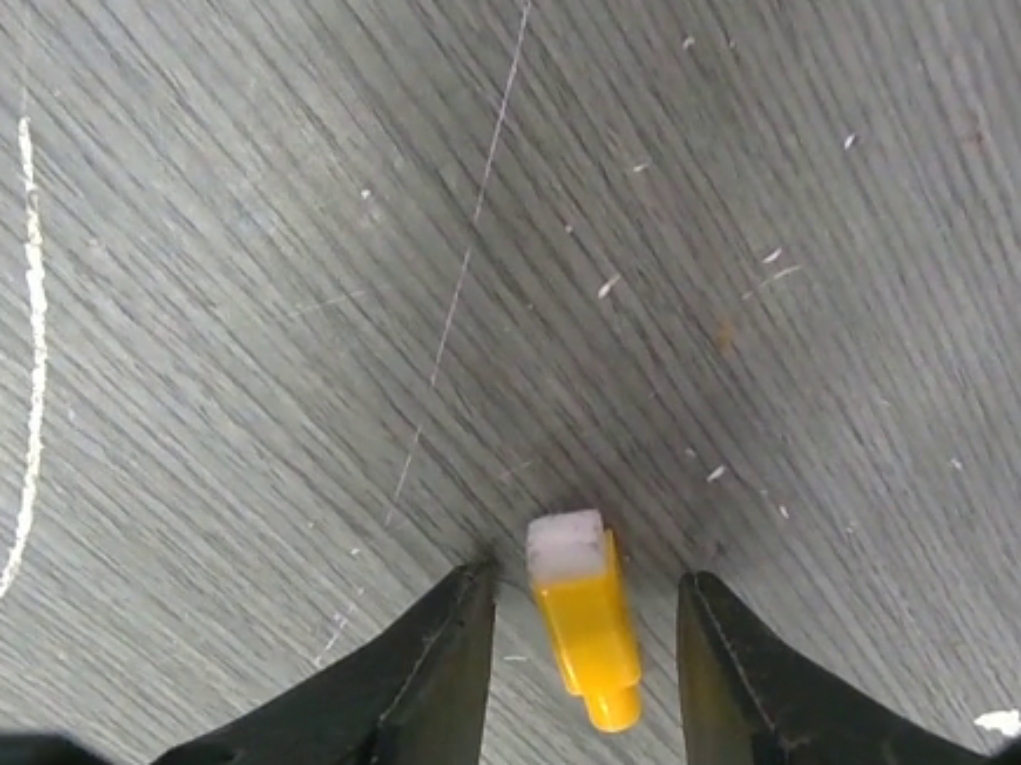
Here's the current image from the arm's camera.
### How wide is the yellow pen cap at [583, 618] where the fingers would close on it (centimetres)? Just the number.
1.2

